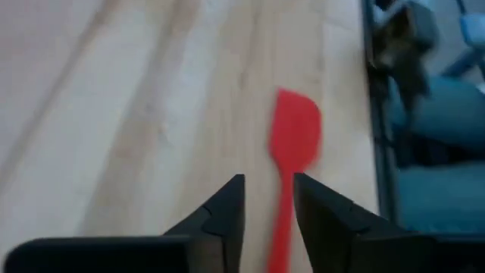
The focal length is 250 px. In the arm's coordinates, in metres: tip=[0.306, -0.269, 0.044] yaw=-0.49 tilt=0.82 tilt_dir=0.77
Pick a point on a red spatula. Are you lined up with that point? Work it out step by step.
Red spatula: pixel (297, 121)
Spot straight below the gripper: (234, 202)
Offset right in the picture ≈ 0.046 m
Offset up in the picture ≈ 0.062 m
Picture right, in the arm's axes = (cos(yaw), sin(yaw)) = (cos(-0.49), sin(-0.49)) = (0.882, -0.471)
Picture up, in the arm's axes = (-sin(yaw), cos(yaw)) = (0.471, 0.882)
Move = offset right × picture right + offset up × picture up = 0.046 × (0.882, -0.471) + 0.062 × (0.471, 0.882) = (0.070, 0.033) m
Goal = tip + move = (0.306, -0.269) + (0.070, 0.033) = (0.376, -0.236) m
Distance to move = √(0.070² + 0.033²) = 0.077 m
Lined up (within 0.02 m)? 0.077 ≥ 0.02, so no
